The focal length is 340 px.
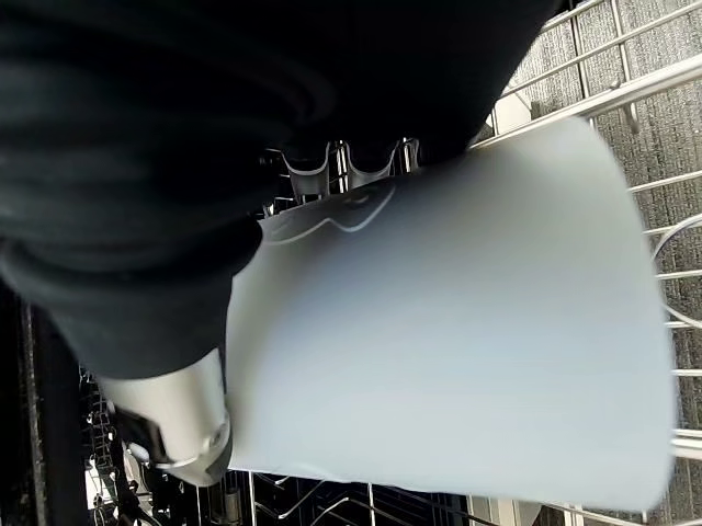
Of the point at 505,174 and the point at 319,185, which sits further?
the point at 319,185

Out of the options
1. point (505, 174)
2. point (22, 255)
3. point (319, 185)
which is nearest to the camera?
point (22, 255)

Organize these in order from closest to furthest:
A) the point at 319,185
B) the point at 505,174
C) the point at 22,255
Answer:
the point at 22,255 → the point at 505,174 → the point at 319,185

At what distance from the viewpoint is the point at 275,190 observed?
0.070 meters

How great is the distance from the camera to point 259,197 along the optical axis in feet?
0.216

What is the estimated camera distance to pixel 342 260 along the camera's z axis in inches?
3.68

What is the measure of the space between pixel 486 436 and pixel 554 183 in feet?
0.195

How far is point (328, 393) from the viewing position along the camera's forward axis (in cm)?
9.4

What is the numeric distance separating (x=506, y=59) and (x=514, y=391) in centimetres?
6.6

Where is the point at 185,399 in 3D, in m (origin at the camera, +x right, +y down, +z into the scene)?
(-0.035, 0.028, 0.081)

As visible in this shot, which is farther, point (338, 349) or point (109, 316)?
point (338, 349)

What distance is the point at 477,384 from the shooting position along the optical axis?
7.7 cm

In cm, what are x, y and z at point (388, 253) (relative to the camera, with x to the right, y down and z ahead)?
(1.4, -0.7, 8.9)

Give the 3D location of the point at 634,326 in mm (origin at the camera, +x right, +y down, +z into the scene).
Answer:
(56, 8, 64)

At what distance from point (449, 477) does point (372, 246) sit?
68 millimetres

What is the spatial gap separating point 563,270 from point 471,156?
39mm

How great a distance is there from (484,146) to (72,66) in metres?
0.088

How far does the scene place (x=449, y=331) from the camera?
0.079m

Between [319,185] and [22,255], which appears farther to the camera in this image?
[319,185]

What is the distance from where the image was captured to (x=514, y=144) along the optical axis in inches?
3.34

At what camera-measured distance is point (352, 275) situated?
0.299 feet

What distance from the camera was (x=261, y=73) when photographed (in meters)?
0.053

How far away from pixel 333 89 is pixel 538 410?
77 millimetres
